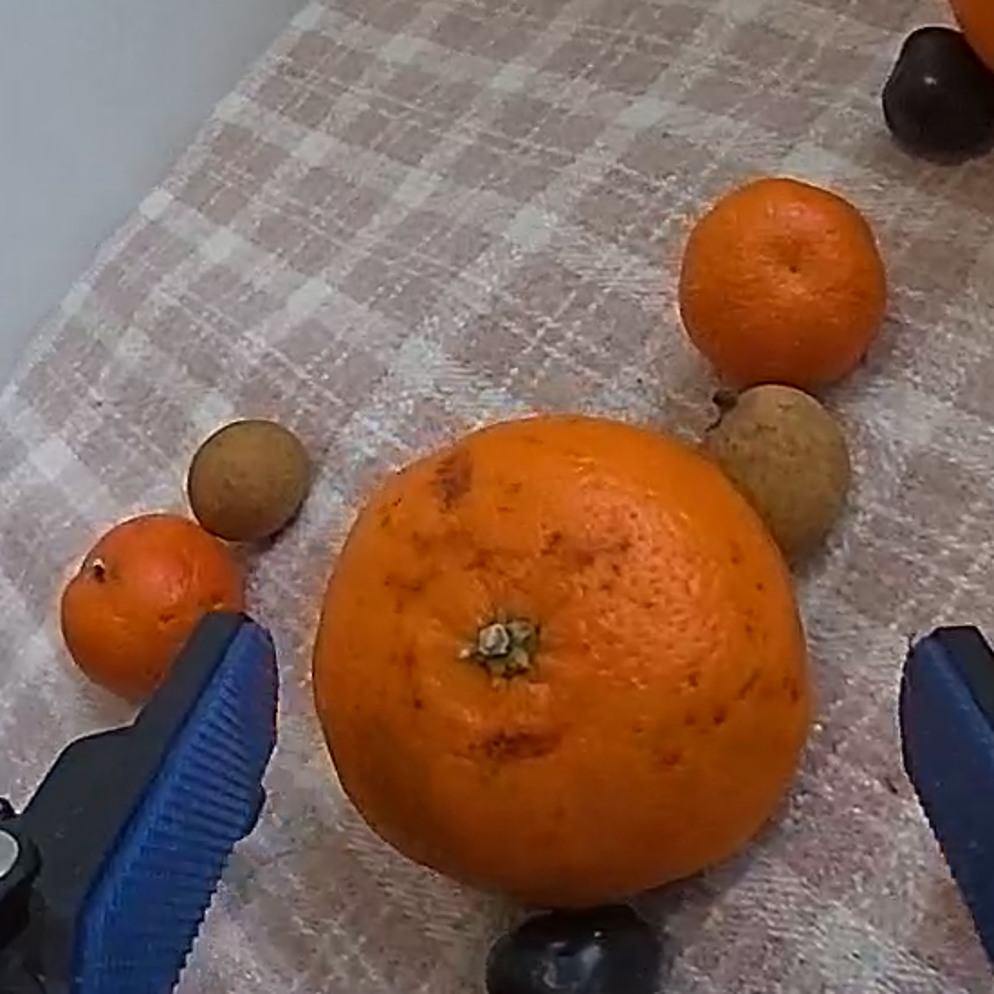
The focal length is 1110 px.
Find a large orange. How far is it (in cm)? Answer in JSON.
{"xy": [561, 657], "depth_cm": 13.4}
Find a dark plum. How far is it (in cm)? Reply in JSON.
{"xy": [574, 982], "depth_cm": 13.7}
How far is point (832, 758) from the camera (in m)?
0.160
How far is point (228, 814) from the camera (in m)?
0.099
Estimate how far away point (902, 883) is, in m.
0.144
